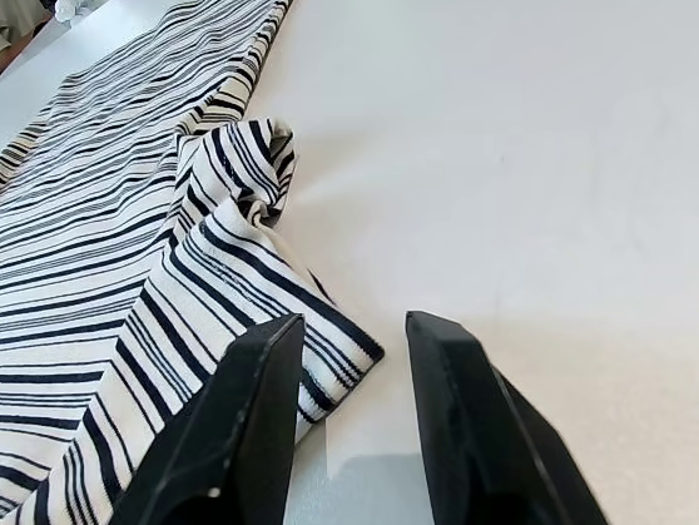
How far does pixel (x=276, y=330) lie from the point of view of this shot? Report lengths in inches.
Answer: ~3.4 inches
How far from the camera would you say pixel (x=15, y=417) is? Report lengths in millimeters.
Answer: ~161 millimeters
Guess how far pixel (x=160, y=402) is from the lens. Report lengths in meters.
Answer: ~0.129 meters
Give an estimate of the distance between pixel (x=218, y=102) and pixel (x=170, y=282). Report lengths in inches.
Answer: ~5.0 inches
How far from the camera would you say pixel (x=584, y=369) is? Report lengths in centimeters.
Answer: ~8.9 centimeters
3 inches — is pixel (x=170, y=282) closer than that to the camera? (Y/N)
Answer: N
